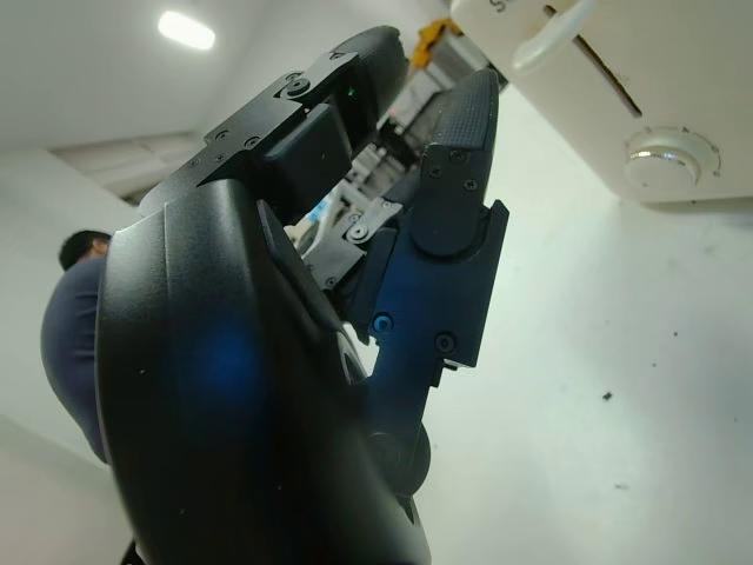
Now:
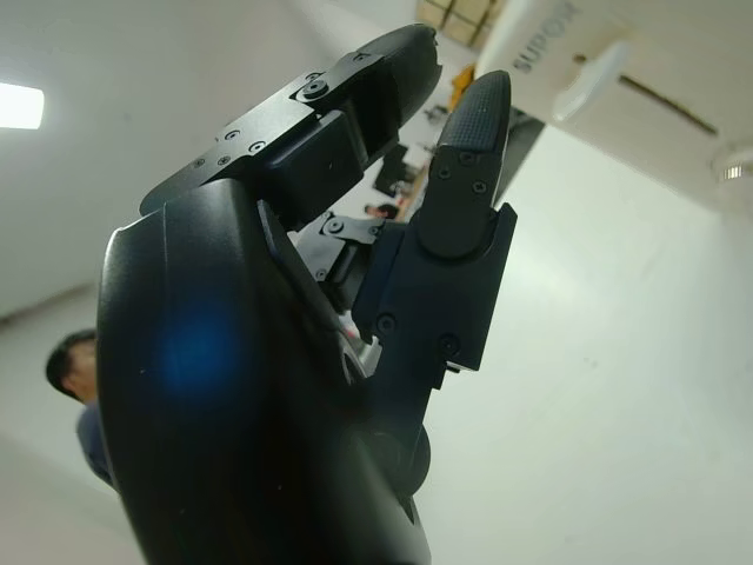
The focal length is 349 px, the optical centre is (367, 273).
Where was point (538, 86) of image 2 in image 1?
[506, 29]
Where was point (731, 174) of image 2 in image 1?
[639, 156]
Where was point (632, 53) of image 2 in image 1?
[594, 16]
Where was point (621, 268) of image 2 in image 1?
[530, 235]
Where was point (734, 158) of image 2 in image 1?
[647, 142]
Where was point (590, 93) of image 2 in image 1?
[550, 43]
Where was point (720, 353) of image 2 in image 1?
[590, 309]
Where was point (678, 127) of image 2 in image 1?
[611, 102]
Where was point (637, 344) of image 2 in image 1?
[527, 297]
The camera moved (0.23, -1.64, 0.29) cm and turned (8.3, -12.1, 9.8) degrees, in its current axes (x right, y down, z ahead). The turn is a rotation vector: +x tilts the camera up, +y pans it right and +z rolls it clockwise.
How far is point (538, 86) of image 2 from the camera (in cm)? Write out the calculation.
Same point in image 1: (506, 29)
Lens distortion: small
With the camera's turn undone = (506, 29) rotated by (-8.3, 12.1, -9.8) degrees = (540, 53)
Disparity in y = 53 - 86 = -33 px
Pixels from centre = 53 - 273 = -220 px
Depth = (focal length * move down - pixels from centre * move ahead) / disparity = (349 * (-1.64) - (-220) * 0.29) / (-33) = (-572.36 - (-63.8)) / (-33) = -508.56 / (-33) = 15.4 cm
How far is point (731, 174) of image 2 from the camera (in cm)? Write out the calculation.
Same point in image 1: (639, 156)
Lens distortion: too large to triangulate
Depth ≈ 13.3 cm
